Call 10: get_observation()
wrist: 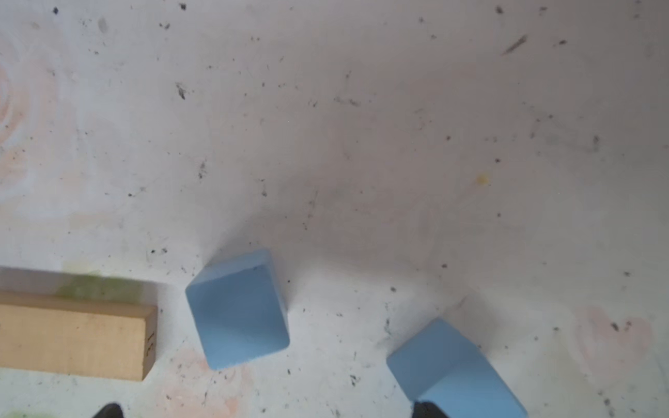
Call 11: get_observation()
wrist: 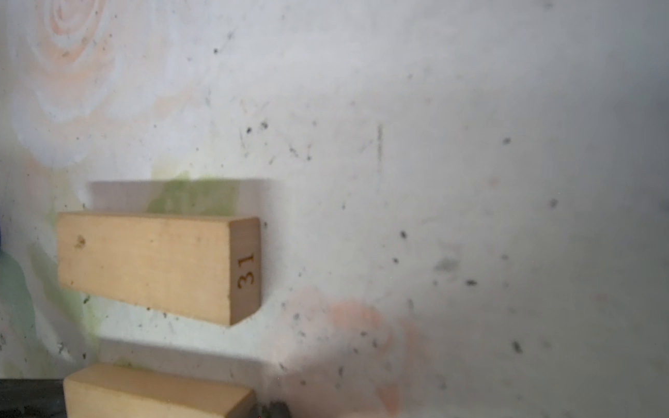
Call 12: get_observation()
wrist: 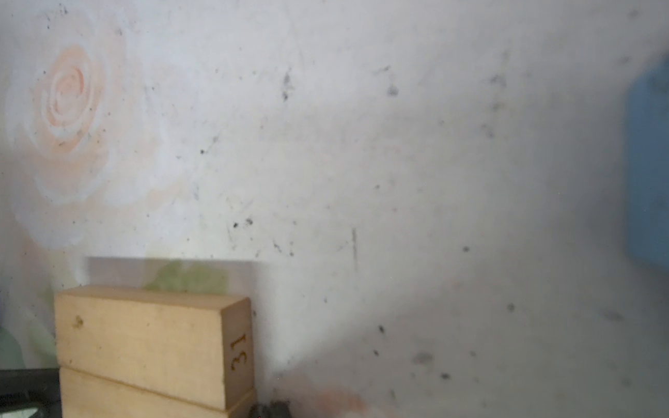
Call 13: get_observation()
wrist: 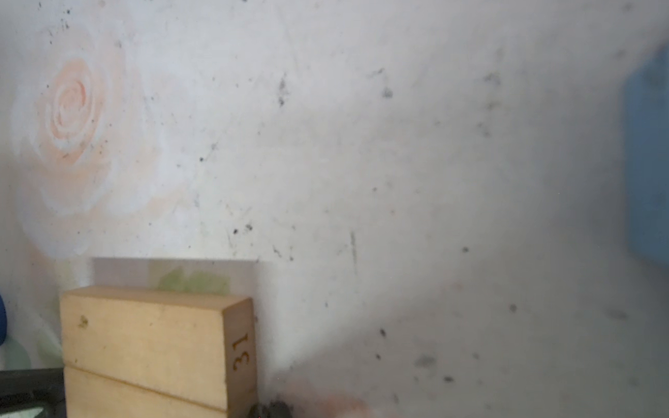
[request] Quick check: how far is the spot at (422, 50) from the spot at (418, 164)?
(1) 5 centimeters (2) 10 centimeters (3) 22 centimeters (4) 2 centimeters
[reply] 4
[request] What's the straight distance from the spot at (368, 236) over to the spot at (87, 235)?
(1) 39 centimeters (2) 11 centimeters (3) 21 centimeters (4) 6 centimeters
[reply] 2
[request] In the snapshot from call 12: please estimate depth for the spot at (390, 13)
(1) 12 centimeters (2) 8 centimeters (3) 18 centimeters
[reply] 2
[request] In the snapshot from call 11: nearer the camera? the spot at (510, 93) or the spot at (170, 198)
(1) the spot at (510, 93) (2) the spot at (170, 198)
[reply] 1
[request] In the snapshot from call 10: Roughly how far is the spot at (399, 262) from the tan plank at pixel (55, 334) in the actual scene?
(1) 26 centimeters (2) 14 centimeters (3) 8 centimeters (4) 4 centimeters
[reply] 2
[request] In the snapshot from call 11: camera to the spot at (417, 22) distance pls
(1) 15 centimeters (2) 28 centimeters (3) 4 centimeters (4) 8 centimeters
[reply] 4
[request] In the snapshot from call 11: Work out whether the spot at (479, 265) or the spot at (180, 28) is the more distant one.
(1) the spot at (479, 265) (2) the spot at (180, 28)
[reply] 2
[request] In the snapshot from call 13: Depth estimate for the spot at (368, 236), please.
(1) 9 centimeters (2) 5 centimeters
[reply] 1
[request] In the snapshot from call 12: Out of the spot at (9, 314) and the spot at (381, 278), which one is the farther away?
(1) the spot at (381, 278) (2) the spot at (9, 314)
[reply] 2
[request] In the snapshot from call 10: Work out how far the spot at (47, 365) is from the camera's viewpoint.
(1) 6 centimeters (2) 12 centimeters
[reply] 2
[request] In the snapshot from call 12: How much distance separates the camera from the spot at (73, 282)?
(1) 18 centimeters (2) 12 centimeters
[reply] 2
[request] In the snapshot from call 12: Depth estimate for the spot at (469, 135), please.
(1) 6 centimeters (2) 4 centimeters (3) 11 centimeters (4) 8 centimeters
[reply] 4
